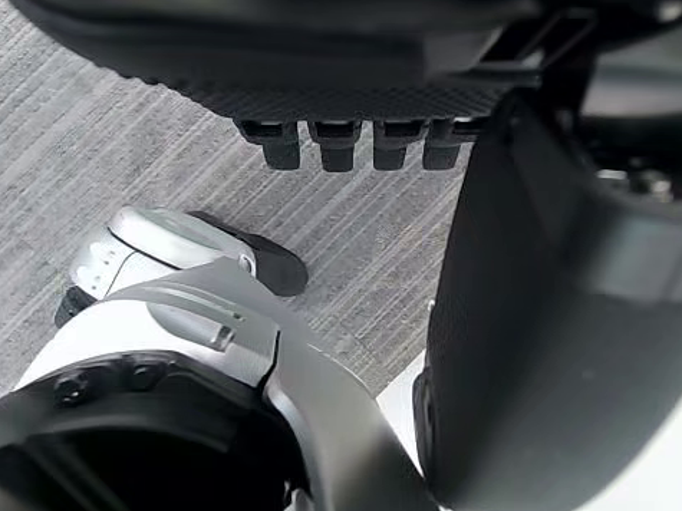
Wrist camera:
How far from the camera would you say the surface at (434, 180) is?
Looks like 62.4 cm.
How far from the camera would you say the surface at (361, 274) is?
Looks like 63.6 cm.
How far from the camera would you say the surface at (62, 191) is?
Looks like 57.8 cm.
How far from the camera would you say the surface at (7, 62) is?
Looks like 54.4 cm.
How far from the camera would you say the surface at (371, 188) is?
Looks like 61.6 cm.
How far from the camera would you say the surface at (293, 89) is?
Looks like 6.2 cm.
